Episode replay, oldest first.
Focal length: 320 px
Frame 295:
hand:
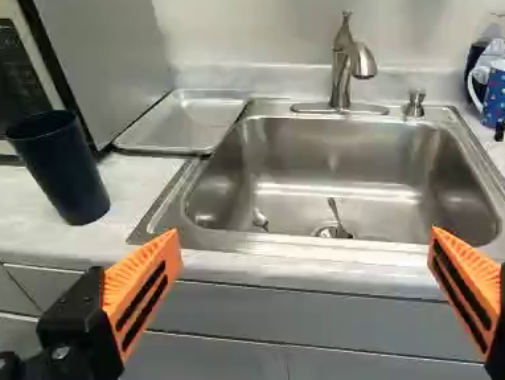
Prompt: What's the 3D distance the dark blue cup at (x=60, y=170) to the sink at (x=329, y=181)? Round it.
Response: 57 centimetres

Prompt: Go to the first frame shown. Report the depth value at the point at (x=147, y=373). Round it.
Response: 68 centimetres

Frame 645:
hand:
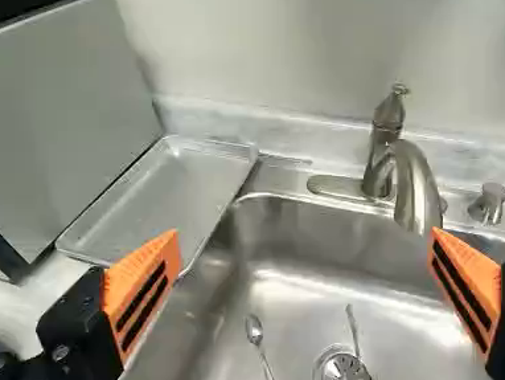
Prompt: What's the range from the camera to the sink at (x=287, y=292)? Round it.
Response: 64 centimetres

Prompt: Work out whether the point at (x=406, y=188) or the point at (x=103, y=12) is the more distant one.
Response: the point at (x=103, y=12)

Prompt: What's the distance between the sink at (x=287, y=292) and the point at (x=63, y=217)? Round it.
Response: 41 centimetres

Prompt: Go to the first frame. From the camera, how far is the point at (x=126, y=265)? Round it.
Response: 15 centimetres

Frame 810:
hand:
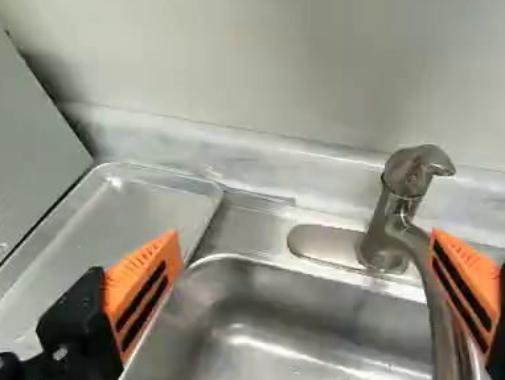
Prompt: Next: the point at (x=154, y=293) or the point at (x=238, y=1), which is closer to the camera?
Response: the point at (x=154, y=293)

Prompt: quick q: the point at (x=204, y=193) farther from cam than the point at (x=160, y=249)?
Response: yes

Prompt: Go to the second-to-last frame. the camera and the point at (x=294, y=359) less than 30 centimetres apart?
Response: no

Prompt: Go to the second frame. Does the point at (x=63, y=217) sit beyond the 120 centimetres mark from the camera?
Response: no

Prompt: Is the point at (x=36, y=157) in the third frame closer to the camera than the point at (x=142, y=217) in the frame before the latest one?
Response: yes

